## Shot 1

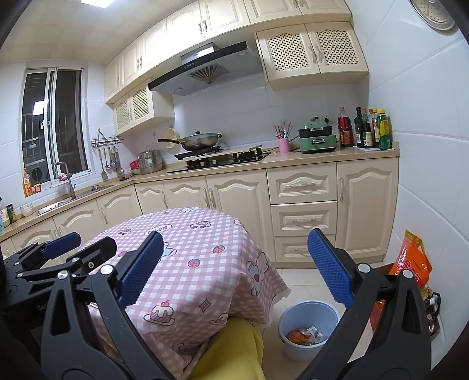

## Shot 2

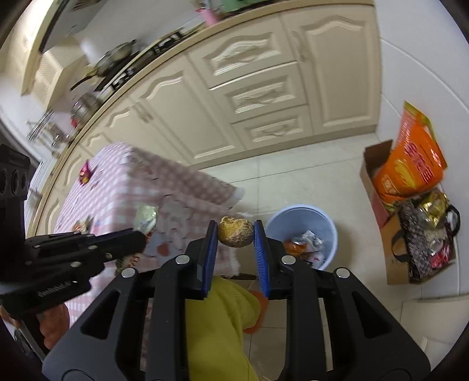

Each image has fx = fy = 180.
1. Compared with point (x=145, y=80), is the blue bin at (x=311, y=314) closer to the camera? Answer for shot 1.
yes
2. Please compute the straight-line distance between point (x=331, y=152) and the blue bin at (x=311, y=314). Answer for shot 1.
roughly 34.3 in
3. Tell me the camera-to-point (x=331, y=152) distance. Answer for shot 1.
roughly 37.3 in
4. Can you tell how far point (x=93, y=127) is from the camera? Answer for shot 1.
roughly 59.1 in
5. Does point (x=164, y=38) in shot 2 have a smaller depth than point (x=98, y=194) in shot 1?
yes
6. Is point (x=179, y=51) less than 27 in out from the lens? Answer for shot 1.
no
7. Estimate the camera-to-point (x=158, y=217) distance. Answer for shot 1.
roughly 25.5 in
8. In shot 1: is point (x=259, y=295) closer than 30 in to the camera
yes
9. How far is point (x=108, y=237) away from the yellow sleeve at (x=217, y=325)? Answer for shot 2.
roughly 11.0 in
